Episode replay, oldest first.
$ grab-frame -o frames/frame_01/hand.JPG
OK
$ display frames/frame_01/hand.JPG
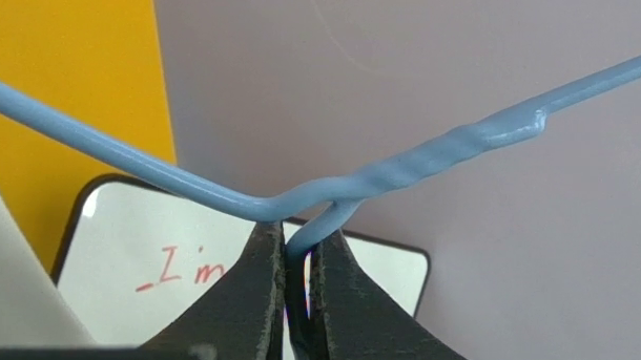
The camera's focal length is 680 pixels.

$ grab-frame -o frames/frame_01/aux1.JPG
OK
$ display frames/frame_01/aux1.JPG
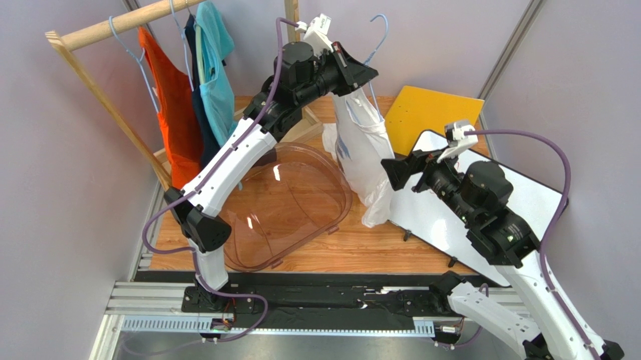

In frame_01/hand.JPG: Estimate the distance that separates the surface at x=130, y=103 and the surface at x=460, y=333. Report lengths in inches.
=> It comes to 16.8 in.
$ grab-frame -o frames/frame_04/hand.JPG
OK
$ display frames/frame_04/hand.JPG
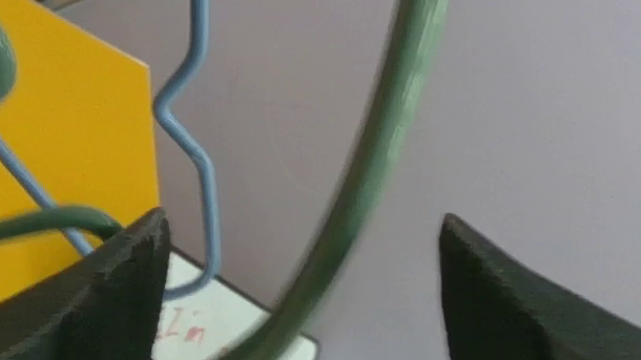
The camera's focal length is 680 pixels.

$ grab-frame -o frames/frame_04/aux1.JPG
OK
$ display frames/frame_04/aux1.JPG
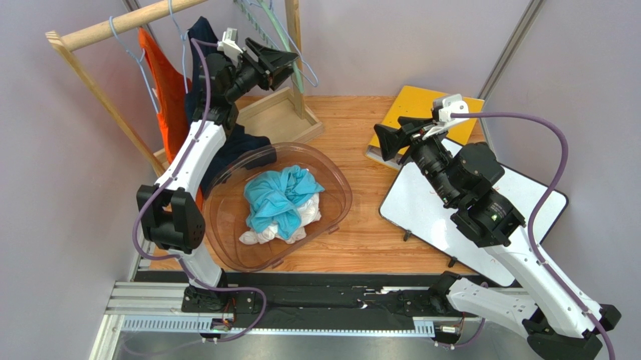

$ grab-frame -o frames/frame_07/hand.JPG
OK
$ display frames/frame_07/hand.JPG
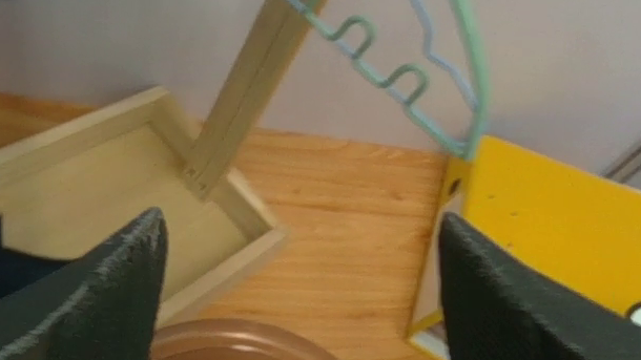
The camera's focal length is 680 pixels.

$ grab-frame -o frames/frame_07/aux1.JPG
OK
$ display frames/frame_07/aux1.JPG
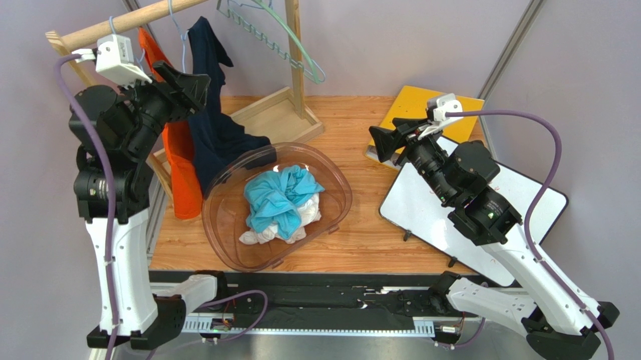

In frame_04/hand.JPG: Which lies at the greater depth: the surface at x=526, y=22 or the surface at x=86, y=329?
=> The surface at x=526, y=22 lies farther out.
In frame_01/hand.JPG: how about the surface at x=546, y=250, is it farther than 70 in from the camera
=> No.
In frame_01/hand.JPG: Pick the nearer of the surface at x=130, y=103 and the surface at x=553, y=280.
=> The surface at x=130, y=103, by the look of it.
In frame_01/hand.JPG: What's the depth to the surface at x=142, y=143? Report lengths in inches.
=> Its depth is about 22.9 in.
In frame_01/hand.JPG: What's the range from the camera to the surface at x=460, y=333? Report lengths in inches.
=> Looks like 29.7 in.
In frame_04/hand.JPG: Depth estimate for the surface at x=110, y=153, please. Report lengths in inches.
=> The camera is 26.9 in from the surface at x=110, y=153.
